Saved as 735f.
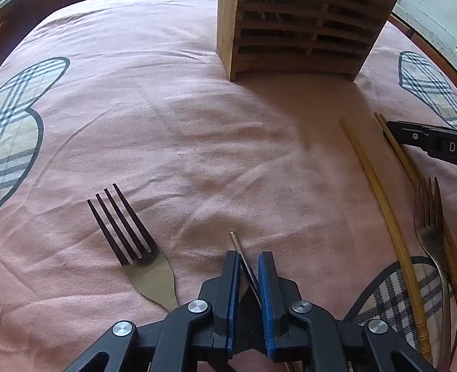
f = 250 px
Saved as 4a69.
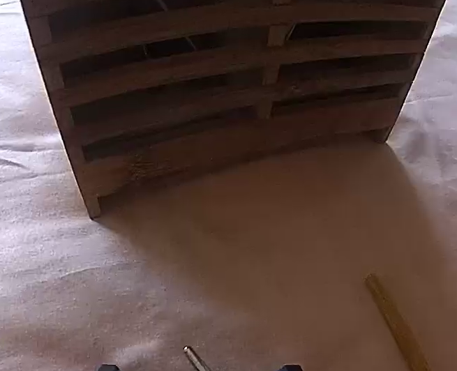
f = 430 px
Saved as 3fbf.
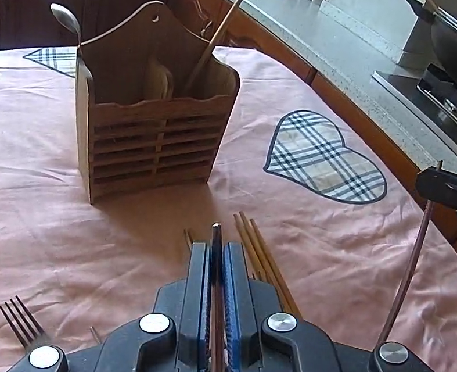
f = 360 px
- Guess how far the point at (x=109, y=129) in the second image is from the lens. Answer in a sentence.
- The camera is separated from the point at (x=109, y=129) in the second image by 14.6cm.
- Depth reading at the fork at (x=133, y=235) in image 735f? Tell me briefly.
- The fork at (x=133, y=235) in image 735f sits 14.2cm from the camera.
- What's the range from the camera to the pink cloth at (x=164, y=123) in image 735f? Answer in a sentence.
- The distance between the camera and the pink cloth at (x=164, y=123) in image 735f comes out to 18.6cm.
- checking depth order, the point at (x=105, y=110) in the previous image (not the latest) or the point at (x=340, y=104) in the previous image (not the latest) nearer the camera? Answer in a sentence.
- Depth-wise, of the point at (x=105, y=110) in the previous image (not the latest) and the point at (x=340, y=104) in the previous image (not the latest), the nearer is the point at (x=105, y=110) in the previous image (not the latest).
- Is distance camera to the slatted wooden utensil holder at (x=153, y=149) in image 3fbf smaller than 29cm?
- Nope
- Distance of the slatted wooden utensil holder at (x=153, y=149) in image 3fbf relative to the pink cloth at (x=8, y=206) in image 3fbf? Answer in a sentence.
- The 3D distance between the pink cloth at (x=8, y=206) in image 3fbf and the slatted wooden utensil holder at (x=153, y=149) in image 3fbf comes to 17.6cm.
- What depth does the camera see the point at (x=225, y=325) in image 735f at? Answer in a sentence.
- The image puts the point at (x=225, y=325) in image 735f at a depth of 7.0cm.
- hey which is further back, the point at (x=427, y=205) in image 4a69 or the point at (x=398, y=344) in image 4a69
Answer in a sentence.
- Of the point at (x=427, y=205) in image 4a69 and the point at (x=398, y=344) in image 4a69, the more remote from the camera is the point at (x=427, y=205) in image 4a69.
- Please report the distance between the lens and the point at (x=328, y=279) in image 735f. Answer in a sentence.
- The point at (x=328, y=279) in image 735f is at a depth of 13.9cm.
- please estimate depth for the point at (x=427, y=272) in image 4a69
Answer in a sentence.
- The point at (x=427, y=272) in image 4a69 has a depth from the camera of 16.7cm.
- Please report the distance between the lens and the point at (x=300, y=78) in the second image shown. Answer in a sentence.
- The point at (x=300, y=78) in the second image shown sits 16.6cm from the camera.
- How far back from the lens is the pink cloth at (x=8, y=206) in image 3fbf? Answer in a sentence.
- The camera sees the pink cloth at (x=8, y=206) in image 3fbf at a depth of 34.5cm.
